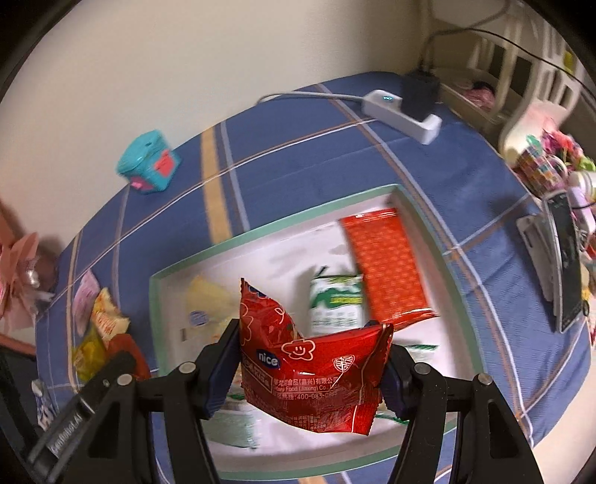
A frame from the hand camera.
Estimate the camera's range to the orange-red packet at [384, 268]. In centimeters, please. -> 20.0 centimeters
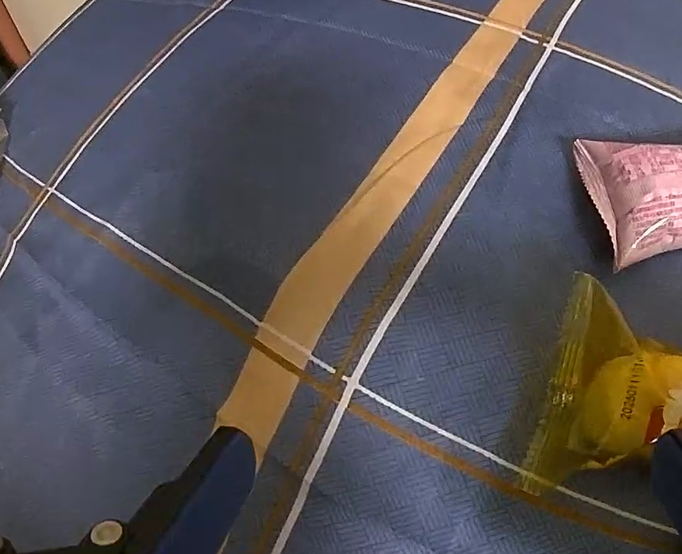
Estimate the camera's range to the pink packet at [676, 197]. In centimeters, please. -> 15.7 centimeters
